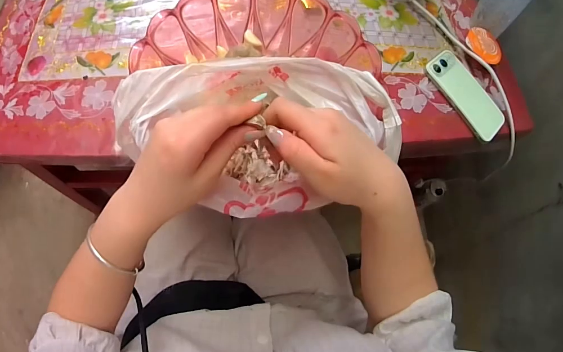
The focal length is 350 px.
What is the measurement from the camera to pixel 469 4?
22.25 inches

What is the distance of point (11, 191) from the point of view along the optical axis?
86.4 centimetres

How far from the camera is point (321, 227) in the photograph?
1.673 feet

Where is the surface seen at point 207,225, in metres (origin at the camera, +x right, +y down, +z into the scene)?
(-0.109, 0.075, 0.514)

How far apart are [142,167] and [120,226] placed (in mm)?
55

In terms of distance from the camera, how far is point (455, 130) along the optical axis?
47.2 centimetres

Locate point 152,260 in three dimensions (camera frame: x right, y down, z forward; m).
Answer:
(-0.184, 0.131, 0.483)

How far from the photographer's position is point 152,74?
1.001 feet

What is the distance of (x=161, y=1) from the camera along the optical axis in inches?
18.80

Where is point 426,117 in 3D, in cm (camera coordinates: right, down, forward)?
(21.4, -7.4, 47.1)

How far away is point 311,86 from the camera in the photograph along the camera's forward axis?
1.181 feet

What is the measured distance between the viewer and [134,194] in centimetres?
24.7

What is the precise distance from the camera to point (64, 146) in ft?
1.293
